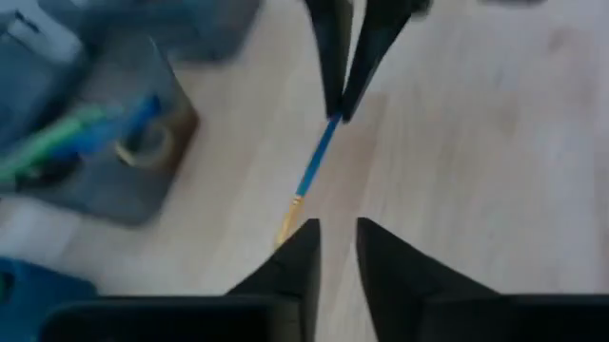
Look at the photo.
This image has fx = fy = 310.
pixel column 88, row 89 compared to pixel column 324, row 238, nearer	pixel column 324, row 238
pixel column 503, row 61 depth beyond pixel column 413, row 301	177 mm
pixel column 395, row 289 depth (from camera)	68 mm
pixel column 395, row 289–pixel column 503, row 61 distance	242 mm
